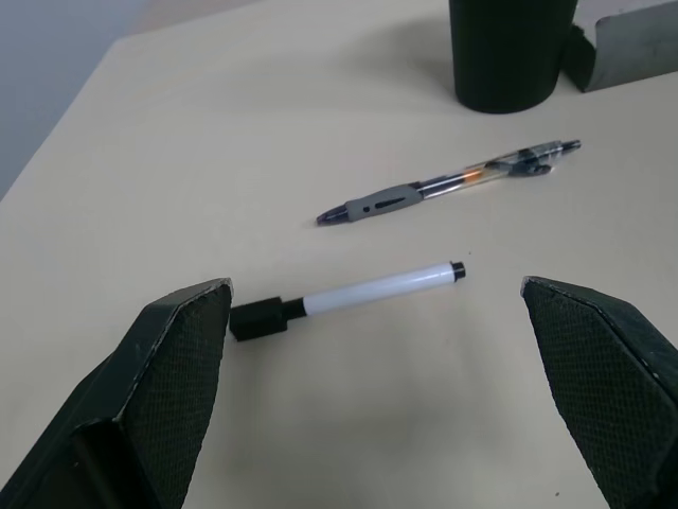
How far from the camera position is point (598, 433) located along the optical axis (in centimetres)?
7.3

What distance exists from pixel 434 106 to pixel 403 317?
15.4cm

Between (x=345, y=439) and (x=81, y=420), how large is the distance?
0.094 meters

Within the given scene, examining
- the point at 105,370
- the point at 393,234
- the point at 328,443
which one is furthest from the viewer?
the point at 393,234

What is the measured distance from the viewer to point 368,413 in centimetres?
14.1

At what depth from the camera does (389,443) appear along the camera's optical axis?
0.425ft

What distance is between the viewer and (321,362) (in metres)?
0.162

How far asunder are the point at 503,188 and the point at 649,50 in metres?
0.118

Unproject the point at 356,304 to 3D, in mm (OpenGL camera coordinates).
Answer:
(7, -20, -176)

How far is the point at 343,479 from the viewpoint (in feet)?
0.407

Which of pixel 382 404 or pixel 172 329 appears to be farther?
pixel 382 404

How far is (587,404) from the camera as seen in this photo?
7.7cm

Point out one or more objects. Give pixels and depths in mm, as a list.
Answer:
- black cap [260, 318]: 175 mm

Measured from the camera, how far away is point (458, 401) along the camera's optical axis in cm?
13.3

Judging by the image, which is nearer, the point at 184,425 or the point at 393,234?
the point at 184,425

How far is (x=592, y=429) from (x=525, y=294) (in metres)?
0.035

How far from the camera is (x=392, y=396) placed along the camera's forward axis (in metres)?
0.144

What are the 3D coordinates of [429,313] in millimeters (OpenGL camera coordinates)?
(36, -22, -167)
